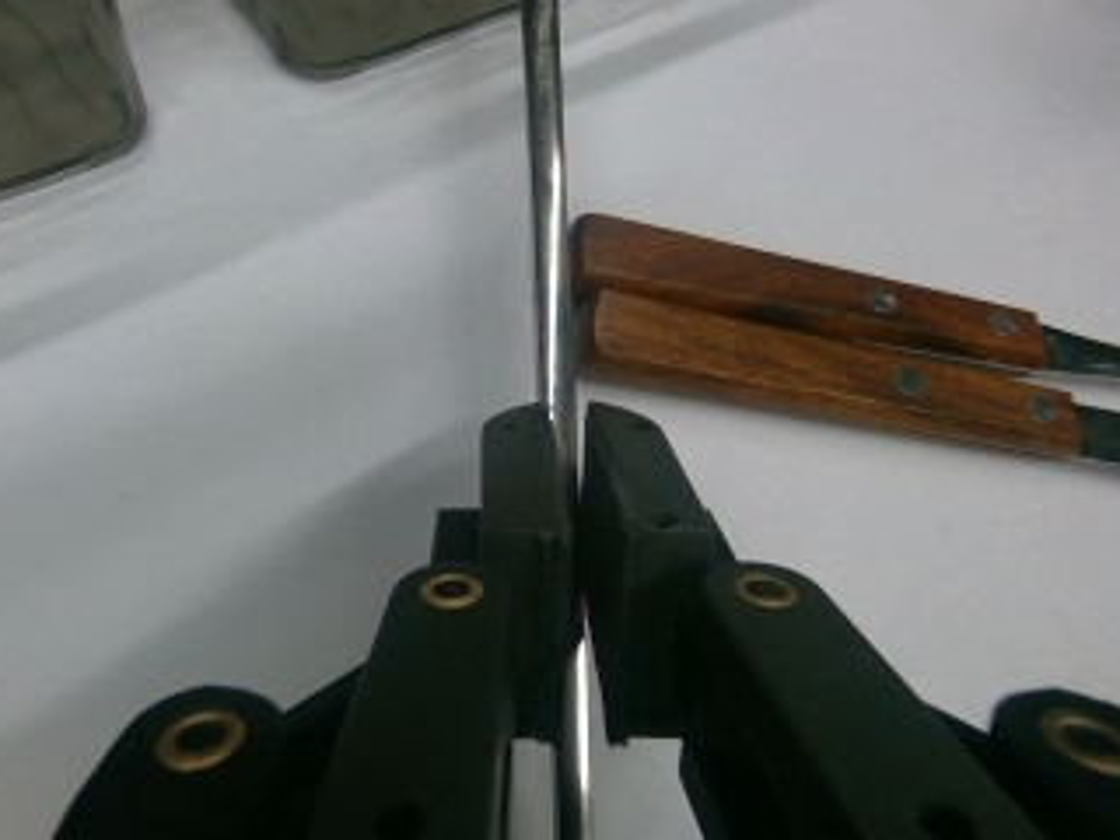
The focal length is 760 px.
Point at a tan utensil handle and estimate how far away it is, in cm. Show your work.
Pixel: (673, 348)
Edge pixels: (825, 414), (839, 346)
Size in pixels = √((839 - 825)² + (414 - 346)²) = 69 px
Physical size ≈ 1.3 cm
Distance = focal length · physical size / size in pixels = 760 · 1.3 / 69 = 14.3 cm
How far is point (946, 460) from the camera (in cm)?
14.8
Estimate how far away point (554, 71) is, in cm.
14.4
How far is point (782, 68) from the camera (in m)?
0.191
